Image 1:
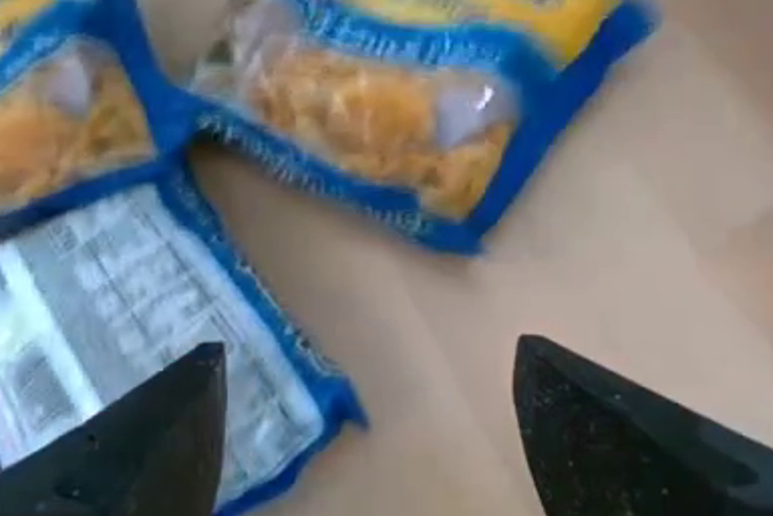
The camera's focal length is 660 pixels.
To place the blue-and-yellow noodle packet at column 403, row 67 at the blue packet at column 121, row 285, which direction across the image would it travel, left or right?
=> left
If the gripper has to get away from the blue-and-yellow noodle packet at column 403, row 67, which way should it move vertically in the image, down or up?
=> down
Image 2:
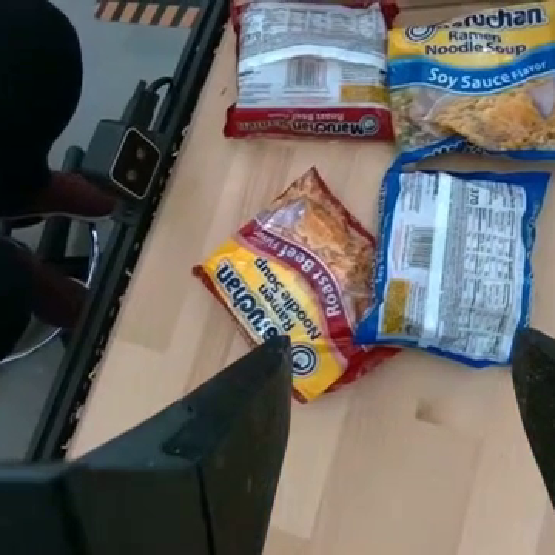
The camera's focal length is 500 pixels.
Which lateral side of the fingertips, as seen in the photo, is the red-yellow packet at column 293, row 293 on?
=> left
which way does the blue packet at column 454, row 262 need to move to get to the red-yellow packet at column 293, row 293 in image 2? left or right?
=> left
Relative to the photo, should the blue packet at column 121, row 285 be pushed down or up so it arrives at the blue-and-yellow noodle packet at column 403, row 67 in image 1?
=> up
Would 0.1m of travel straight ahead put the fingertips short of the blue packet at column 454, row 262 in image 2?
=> yes
